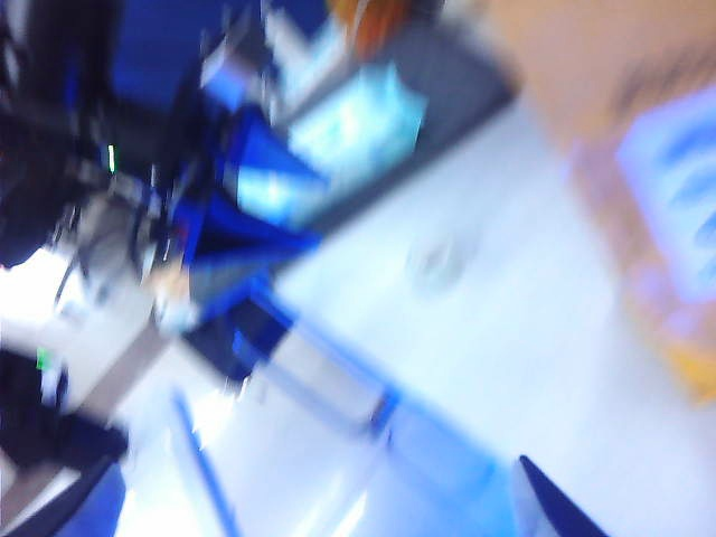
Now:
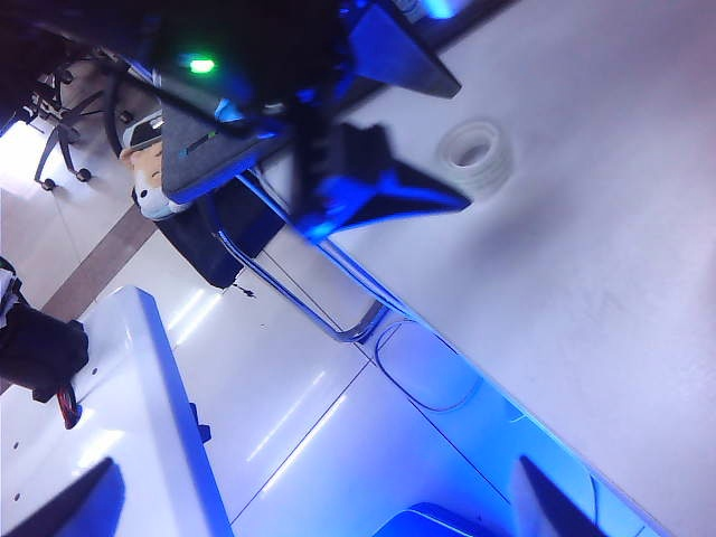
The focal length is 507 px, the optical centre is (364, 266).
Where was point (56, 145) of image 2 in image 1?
[75, 269]
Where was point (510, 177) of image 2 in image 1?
[462, 272]
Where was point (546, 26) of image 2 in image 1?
[481, 157]
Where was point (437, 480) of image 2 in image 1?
out of view
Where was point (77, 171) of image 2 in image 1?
[96, 291]
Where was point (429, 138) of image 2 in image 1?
[401, 246]
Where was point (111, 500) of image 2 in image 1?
on the gripper
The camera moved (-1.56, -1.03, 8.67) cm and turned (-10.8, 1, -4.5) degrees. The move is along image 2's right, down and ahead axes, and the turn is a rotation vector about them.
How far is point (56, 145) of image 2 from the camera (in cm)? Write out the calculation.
In image 1: (75, 269)
Lens distortion: small
With the camera's turn undone = (75, 269) rotated by (10.8, -1, 4.5) degrees = (61, 148)
Shift in x = 61 - 56 = 5 px, too small to triangulate
Estimated depth ~ 277.5 cm
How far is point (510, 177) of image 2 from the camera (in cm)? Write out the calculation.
In image 1: (462, 272)
Lens distortion: small
With the camera's turn undone = (462, 272) rotated by (10.8, -1, 4.5) degrees = (457, 183)
Shift in x = 457 - 510 = -53 px
Pixels from centre = 457 - 364 = 93 px
Depth = (focal length * move right - pixels from centre * move ahead) / shift = (507 * (-1.56) - 93 * 8.67) / (-53) = (-790.92 - 806.31) / (-53) = -1597.23 / (-53) = 30.1 cm
